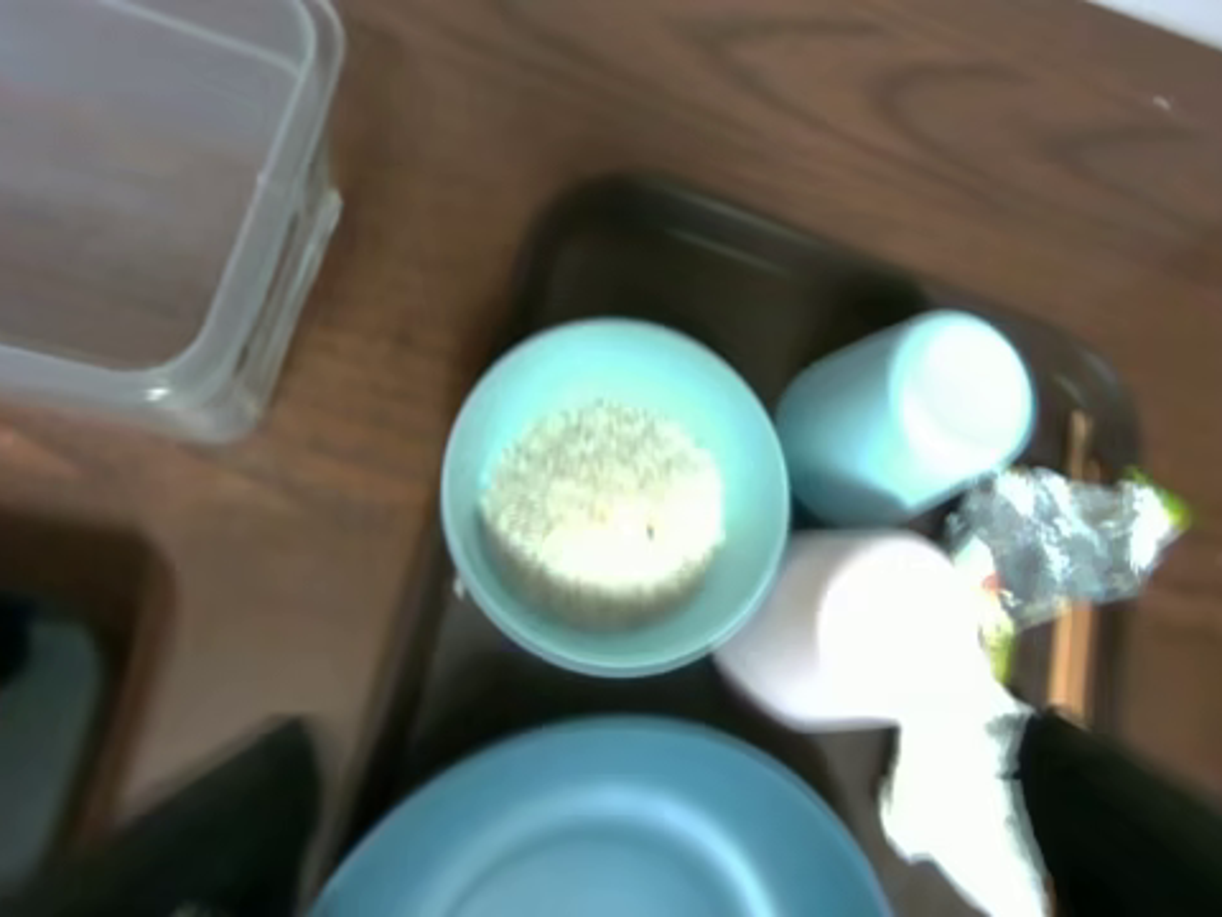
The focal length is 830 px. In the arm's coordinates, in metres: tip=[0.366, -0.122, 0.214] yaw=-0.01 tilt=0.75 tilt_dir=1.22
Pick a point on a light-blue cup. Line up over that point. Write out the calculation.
Light-blue cup: at (604, 357)
Spot straight below the gripper: (488, 688)
Gap right in the image ~ 0.031 m
Gap up in the image ~ 0.117 m
Image right, in the arm's axes = (cos(yaw), sin(yaw)) = (cos(-0.01), sin(-0.01)) = (1.000, -0.010)
Image up, in the arm's axes = (-sin(yaw), cos(yaw)) = (0.010, 1.000)
Move = gap right * image right + gap up * image up = 0.031 * (1.000, -0.010) + 0.117 * (0.010, 1.000) = (0.032, 0.117) m
Target = tip + move = (0.366, -0.122) + (0.032, 0.117) = (0.398, -0.005) m
Length of the move = sqrt(0.032**2 + 0.117**2) = 0.121 m
Lined up already (within 0.02 m)? 0.121 >= 0.02, so no
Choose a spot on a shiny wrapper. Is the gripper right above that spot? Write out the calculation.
Shiny wrapper: at (1075, 536)
Spot straight below the gripper: (488, 688)
Gap right in the image ~ 0.234 m
Gap up in the image ~ 0.062 m
Image right, in the arm's axes = (cos(yaw), sin(yaw)) = (cos(-0.01), sin(-0.01)) = (1.000, -0.010)
Image up, in the arm's axes = (-sin(yaw), cos(yaw)) = (0.010, 1.000)
Move = gap right * image right + gap up * image up = 0.234 * (1.000, -0.010) + 0.062 * (0.010, 1.000) = (0.235, 0.060) m
Target = tip + move = (0.366, -0.122) + (0.235, 0.060) = (0.601, -0.062) m
Length of the move = sqrt(0.235**2 + 0.060**2) = 0.243 m
Lined up (within 0.02 m)? 0.243 >= 0.02, so no
